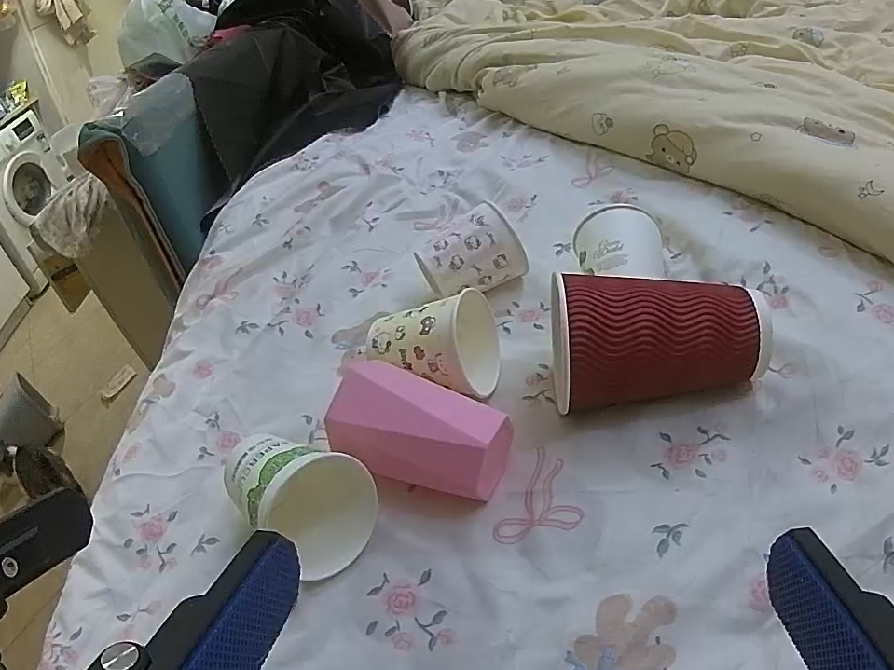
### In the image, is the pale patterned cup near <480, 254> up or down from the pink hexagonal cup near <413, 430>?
up

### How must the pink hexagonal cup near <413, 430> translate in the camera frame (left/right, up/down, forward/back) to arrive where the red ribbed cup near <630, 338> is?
right: 117 millimeters / up: 50 millimeters / forward: 8 millimeters

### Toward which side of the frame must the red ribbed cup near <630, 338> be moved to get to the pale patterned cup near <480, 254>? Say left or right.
left

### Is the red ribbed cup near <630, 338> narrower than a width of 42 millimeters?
no

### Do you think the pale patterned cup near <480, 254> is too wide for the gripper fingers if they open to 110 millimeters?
no

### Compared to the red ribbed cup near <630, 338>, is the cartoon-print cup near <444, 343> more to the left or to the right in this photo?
left

